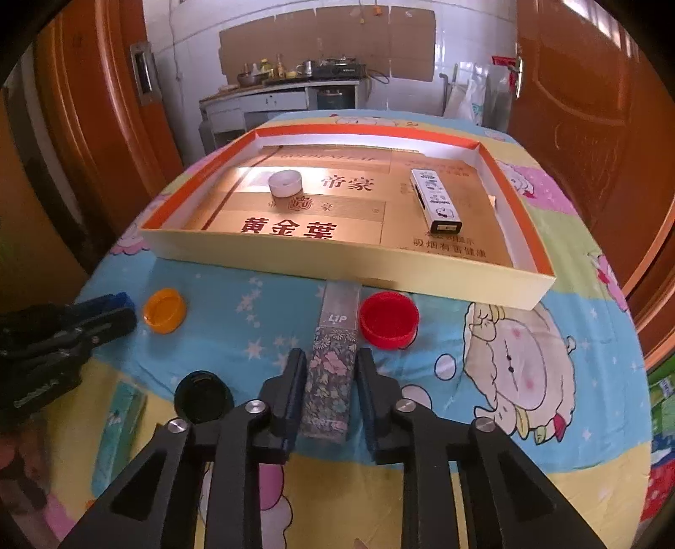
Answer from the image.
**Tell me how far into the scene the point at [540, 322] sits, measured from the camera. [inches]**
Approx. 5.1in.

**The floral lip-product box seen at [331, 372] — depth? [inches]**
Approx. 4.2in.

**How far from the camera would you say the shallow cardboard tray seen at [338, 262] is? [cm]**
Approx. 14.5cm.

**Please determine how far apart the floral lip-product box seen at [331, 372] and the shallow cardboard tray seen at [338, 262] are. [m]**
Approx. 0.064m.

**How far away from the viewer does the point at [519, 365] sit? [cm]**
Approx. 11.4cm.

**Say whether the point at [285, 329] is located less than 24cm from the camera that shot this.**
Yes.

